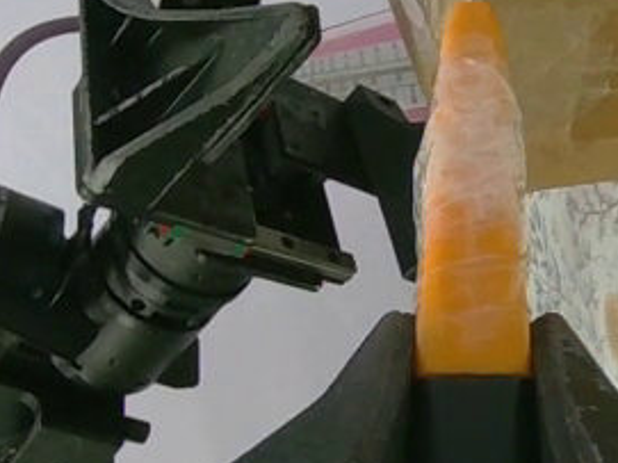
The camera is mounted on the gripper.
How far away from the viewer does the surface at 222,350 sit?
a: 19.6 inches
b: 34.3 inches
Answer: b: 34.3 inches
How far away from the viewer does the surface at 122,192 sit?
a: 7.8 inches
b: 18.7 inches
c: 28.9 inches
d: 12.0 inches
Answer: d: 12.0 inches
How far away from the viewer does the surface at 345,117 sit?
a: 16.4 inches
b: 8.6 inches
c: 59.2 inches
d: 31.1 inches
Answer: a: 16.4 inches
